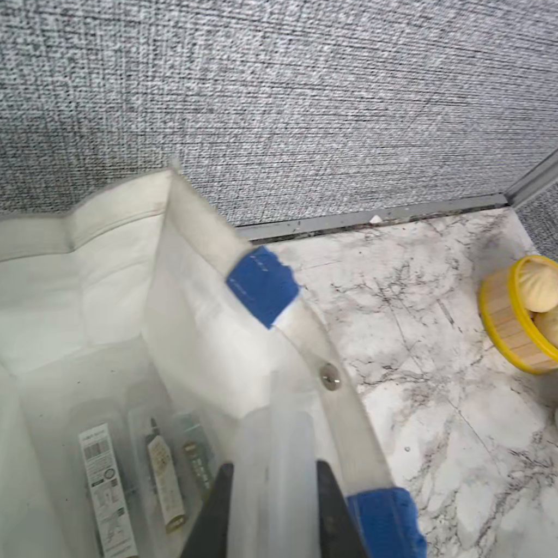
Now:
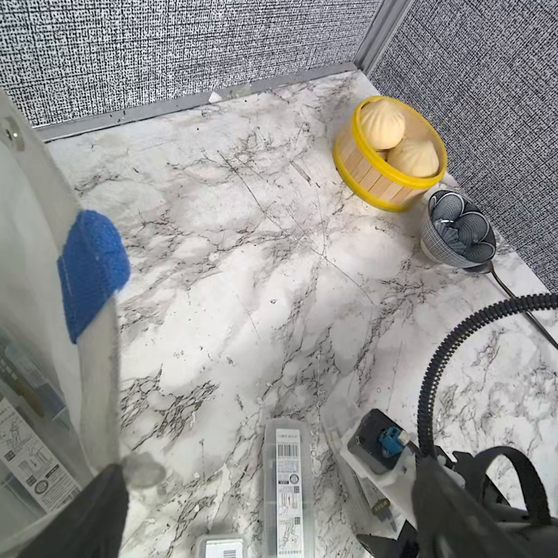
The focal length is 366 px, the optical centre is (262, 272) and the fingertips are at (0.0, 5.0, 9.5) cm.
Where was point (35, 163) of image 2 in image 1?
[343, 405]
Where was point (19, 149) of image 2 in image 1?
[329, 388]
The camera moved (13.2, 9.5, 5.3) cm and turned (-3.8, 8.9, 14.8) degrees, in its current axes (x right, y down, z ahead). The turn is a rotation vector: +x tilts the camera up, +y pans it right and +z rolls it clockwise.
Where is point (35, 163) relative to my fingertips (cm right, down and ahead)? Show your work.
In image 1: (343, 405)
Lens distortion: small
With the camera's turn undone = (343, 405) rotated by (3.8, -8.9, -14.8) degrees = (311, 358)
Shift in x = 311 - 35 = 276 px
Pixels from centre = 311 - 262 = 49 px
Depth = (focal length · move right - pixels from centre · move ahead) / shift = (366 · 13.2 - 49 · 5.3) / 276 = (4831.2 - 259.7) / 276 = 4571.5 / 276 = 16.6 cm
Right of the camera ≈ -10.4 cm
Down from the camera ≈ -4.7 cm
From the fingertips = (right, down, depth) - fingertips = (-10.4, -4.7, 16.6) - (0.0, 5.0, 9.5) = (-10.4, -9.7, 7.1) cm
Would closing now pinch that exact spot? no
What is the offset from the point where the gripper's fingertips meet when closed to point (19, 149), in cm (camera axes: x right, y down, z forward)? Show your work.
In image 1: (329, 388)
Lens distortion: small
With the camera's turn undone = (329, 388) rotated by (3.8, -8.9, -14.8) degrees = (295, 347)
Shift in x = 295 - 19 = 276 px
Pixels from centre = 295 - 262 = 33 px
Depth = (focal length · move right - pixels from centre · move ahead) / shift = (366 · 13.2 - 33 · 5.3) / 276 = (4831.2 - 174.9) / 276 = 4656.3 / 276 = 16.9 cm
Right of the camera ≈ -11.3 cm
Down from the camera ≈ -5.3 cm
From the fingertips = (right, down, depth) - fingertips = (-11.3, -5.3, 16.9) - (0.0, 5.0, 9.5) = (-11.3, -10.3, 7.4) cm
Would closing now pinch that exact spot? no
